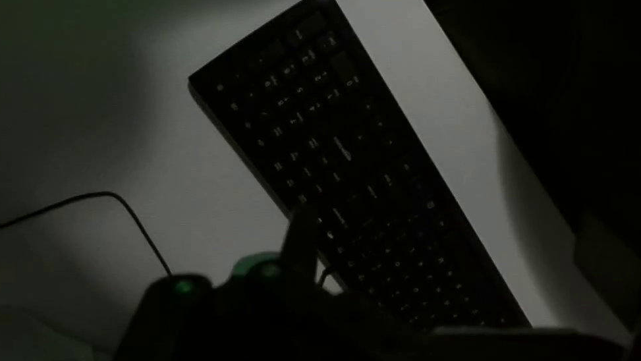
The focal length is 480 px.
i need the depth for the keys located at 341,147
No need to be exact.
Close to 43 centimetres.
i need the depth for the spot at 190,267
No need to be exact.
Close to 49 centimetres.
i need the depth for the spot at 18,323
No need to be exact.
Close to 50 centimetres.
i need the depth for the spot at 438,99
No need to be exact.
Close to 43 centimetres.
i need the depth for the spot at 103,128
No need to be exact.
Close to 43 centimetres.
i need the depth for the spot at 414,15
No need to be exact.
Close to 40 centimetres.
